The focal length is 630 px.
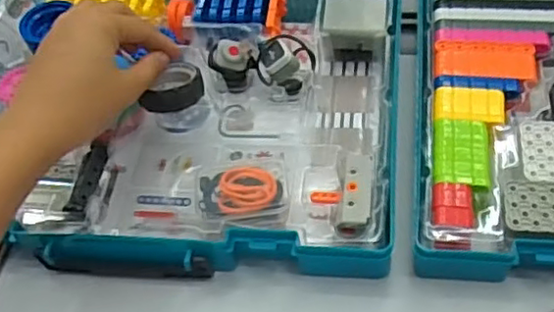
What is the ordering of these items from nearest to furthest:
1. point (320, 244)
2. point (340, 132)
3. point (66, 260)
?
point (320, 244) < point (66, 260) < point (340, 132)

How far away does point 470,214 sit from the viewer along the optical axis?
399mm

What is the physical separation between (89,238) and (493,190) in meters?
0.273

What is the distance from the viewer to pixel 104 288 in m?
0.444

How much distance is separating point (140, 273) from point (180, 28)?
216mm

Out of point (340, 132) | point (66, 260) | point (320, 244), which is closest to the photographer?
point (320, 244)

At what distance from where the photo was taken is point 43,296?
446 millimetres

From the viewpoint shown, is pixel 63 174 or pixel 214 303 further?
pixel 63 174

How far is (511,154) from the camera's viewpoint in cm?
41.7

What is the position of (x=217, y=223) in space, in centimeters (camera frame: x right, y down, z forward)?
(-3.9, 4.5, 42.3)

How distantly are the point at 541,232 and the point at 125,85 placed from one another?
11.30 inches

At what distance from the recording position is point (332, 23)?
51.1 cm

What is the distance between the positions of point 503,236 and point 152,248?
0.228m

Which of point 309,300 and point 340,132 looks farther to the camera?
point 340,132

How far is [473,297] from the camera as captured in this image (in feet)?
1.310

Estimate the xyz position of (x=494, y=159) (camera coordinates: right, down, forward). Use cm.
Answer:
(14.7, 0.2, 41.6)

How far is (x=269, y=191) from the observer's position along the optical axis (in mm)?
432

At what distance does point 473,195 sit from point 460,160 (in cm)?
2.9

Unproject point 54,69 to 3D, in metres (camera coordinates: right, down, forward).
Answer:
(-0.136, -0.053, 0.397)

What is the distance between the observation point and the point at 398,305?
1.330 feet

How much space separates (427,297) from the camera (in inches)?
15.93

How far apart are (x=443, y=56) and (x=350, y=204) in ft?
0.489
